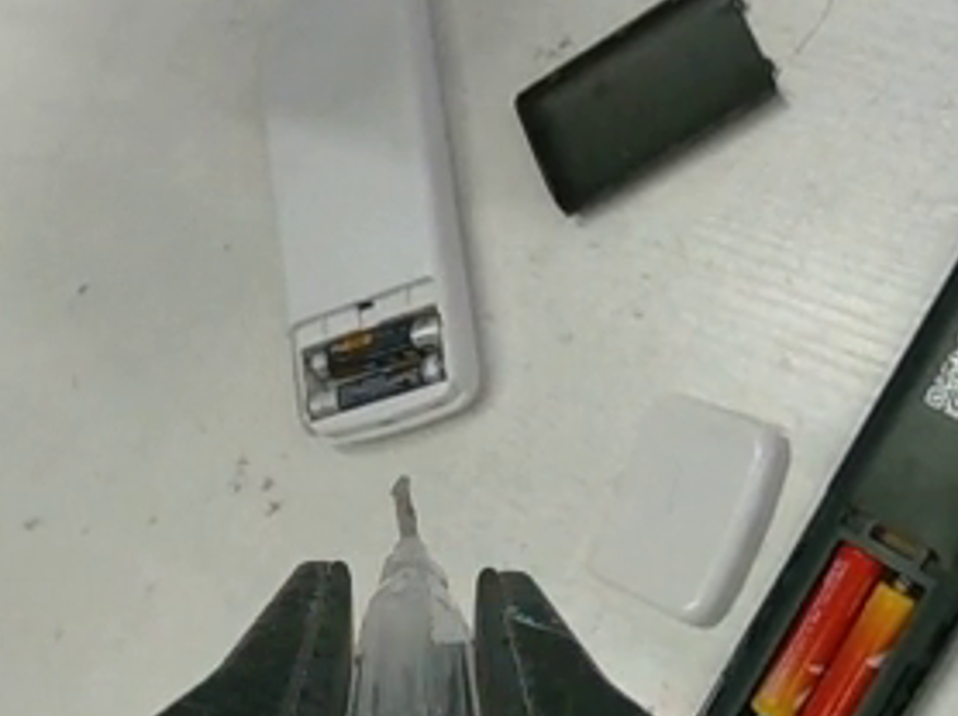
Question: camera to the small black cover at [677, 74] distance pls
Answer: around 0.343 m

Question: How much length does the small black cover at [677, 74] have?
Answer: around 0.062 m

